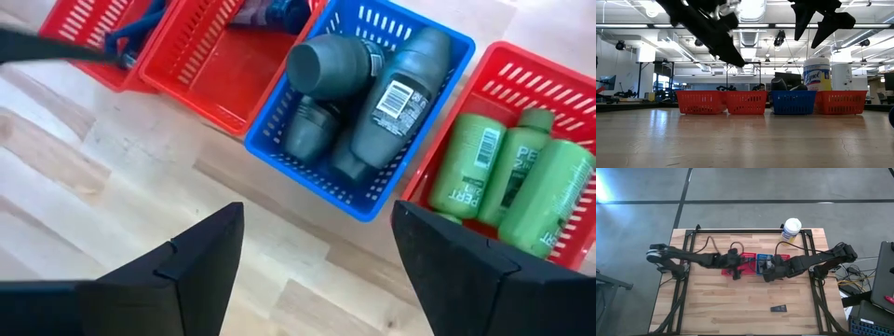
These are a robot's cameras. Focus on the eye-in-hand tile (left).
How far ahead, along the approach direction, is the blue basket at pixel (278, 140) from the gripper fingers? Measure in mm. 156 millimetres
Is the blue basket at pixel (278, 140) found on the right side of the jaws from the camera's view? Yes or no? no
